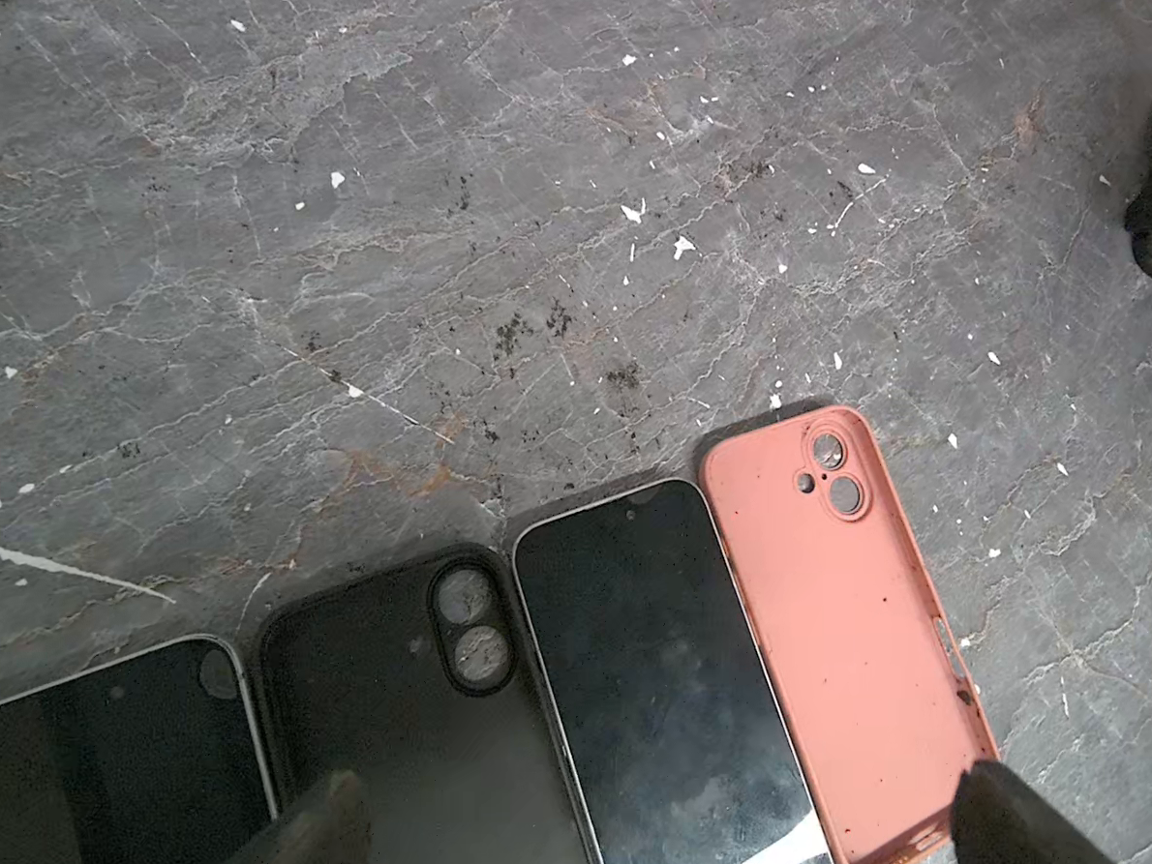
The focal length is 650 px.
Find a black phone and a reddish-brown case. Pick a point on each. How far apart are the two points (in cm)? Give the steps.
Black phone: at (677, 737), depth ≈ 21.8 cm
Reddish-brown case: at (876, 694), depth ≈ 24.3 cm
Difference across the image ≈ 7.5 cm
Depth difference = 24.3 − 21.8 = 2.5 cm
Straight-line distance = √(difference across the image² + depth difference²) = √(7.5² + 2.5²) = 7.9 cm
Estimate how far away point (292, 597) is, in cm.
19.9
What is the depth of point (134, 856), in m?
0.169
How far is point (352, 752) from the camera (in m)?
0.190
